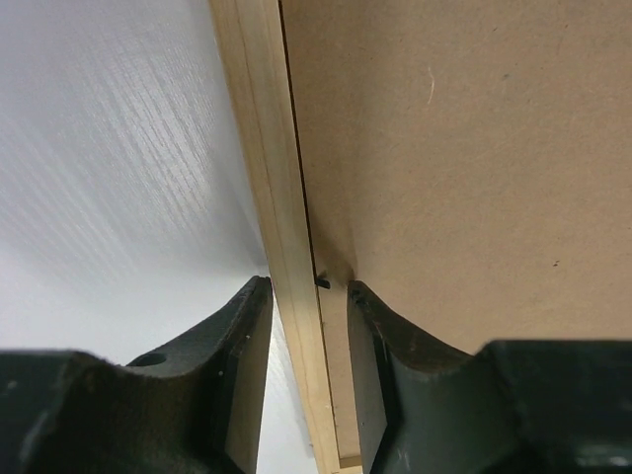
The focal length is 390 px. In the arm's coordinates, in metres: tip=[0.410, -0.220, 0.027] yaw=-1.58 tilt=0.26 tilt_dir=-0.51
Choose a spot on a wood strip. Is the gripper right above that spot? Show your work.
Wood strip: at (249, 32)
Spot straight below the gripper: (308, 286)
Gap right in the image: about -0.014 m
Gap up in the image: about 0.089 m
Image right, in the arm's axes = (cos(yaw), sin(yaw)) = (cos(-1.58), sin(-1.58)) = (-0.009, -1.000)
Image up, in the arm's axes = (-sin(yaw), cos(yaw)) = (1.000, -0.009)
Move = gap right * image right + gap up * image up = -0.014 * (-0.009, -1.000) + 0.089 * (1.000, -0.009) = (0.089, 0.013) m
Target = tip + move = (0.410, -0.220) + (0.089, 0.013) = (0.499, -0.207) m
Distance to move = sqrt(0.089^2 + 0.013^2) = 0.090 m
Lined up (within 0.02 m)? 0.090 >= 0.02, so no
